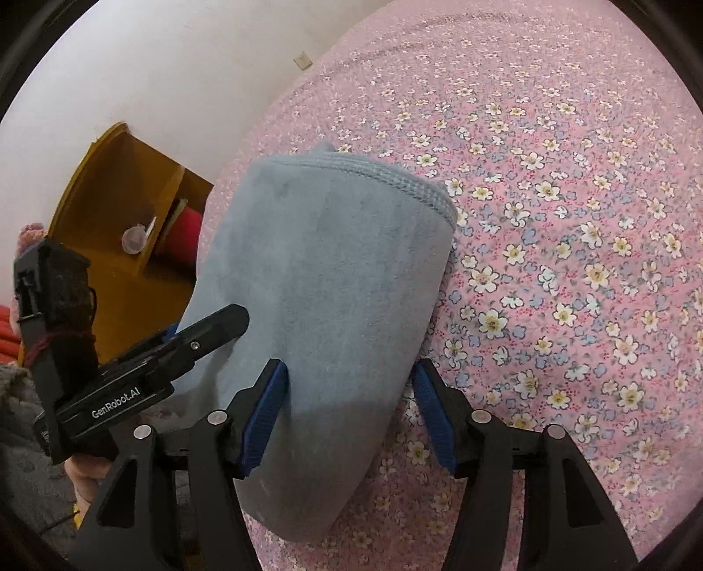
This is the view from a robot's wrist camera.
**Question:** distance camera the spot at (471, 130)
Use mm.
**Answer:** approx. 117mm

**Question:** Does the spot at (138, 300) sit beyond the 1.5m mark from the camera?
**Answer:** no

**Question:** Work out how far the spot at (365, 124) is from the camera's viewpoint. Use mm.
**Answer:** approx. 167mm

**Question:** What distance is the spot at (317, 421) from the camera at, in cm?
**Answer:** approx. 10.3cm

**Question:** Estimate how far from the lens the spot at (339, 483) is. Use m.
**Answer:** approx. 0.102m

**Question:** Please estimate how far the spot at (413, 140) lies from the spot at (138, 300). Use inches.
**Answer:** approx. 36.1in

